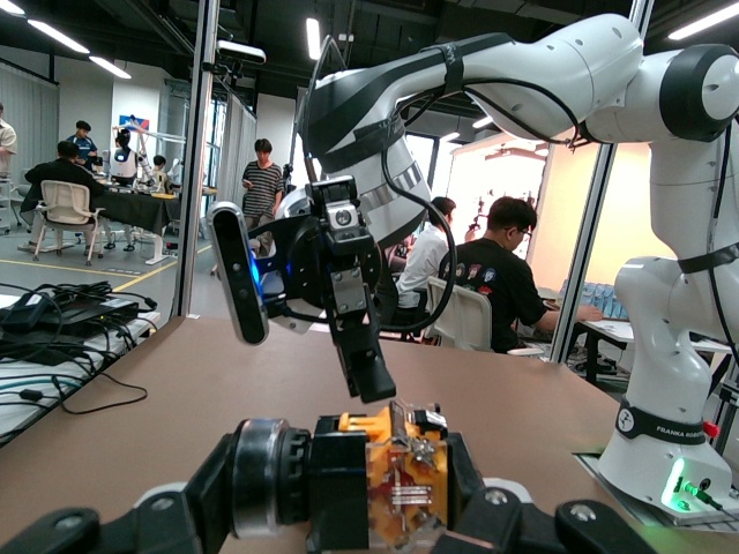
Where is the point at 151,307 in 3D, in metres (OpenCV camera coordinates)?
(-0.643, 0.074, 1.294)

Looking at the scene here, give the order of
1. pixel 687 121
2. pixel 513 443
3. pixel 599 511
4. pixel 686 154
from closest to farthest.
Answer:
pixel 599 511 → pixel 687 121 → pixel 686 154 → pixel 513 443

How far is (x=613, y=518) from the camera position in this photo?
0.101 meters

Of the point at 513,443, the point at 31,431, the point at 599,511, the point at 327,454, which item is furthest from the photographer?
the point at 513,443

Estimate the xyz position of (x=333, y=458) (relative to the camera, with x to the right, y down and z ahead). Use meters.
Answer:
(-0.012, 0.051, 0.130)

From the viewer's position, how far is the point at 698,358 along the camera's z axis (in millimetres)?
727

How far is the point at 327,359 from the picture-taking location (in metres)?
1.195

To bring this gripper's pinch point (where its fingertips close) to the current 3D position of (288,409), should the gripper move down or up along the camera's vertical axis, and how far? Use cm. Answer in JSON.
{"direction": "down", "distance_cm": 18.9}

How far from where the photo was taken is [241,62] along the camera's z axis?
3.854 ft

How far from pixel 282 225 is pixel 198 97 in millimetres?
1079

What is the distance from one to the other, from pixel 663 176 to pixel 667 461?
0.459 m

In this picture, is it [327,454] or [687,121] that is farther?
[687,121]

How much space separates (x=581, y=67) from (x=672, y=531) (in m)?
0.682

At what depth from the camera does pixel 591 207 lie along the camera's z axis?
1.359m

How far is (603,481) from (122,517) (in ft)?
2.863

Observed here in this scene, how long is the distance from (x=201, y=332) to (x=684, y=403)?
1.120 m

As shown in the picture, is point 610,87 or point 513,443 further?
point 513,443

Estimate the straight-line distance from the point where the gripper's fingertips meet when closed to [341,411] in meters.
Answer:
0.770

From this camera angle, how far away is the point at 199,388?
0.908 meters

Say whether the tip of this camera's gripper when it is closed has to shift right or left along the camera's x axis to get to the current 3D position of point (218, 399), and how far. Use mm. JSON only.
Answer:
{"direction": "left", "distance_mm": 291}

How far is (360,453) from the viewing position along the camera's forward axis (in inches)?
5.14

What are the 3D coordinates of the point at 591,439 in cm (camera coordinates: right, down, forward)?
(46.9, 33.7, 95.4)

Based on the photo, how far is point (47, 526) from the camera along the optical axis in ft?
0.329

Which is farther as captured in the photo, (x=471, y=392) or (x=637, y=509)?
(x=471, y=392)

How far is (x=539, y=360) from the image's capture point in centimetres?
149.1

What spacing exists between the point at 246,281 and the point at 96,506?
45.1cm

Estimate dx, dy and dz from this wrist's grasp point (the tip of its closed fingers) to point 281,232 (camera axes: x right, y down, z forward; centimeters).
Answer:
(-5.6, -9.8, 15.8)
